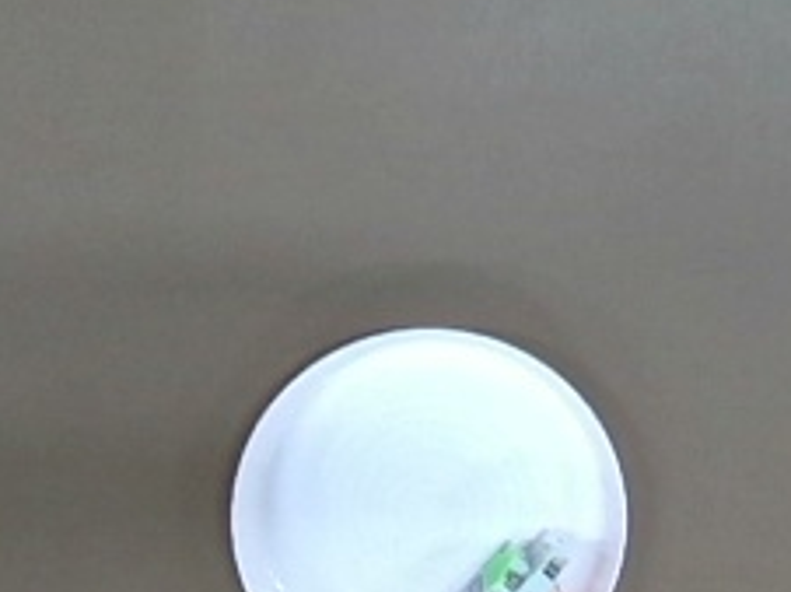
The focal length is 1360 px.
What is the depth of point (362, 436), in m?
0.638
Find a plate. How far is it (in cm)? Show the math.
Position in the image: (425, 446)
Edge pixels: (232, 520), (624, 520)
Apparent span = 624 − 232 = 392 px
Physical span ≈ 18.4 cm
Depth = focal length × physical span ÷ apparent span = 1360 × 18.4 ÷ 392 = 63.8 cm
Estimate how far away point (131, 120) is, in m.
0.623
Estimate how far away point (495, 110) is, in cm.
62.2
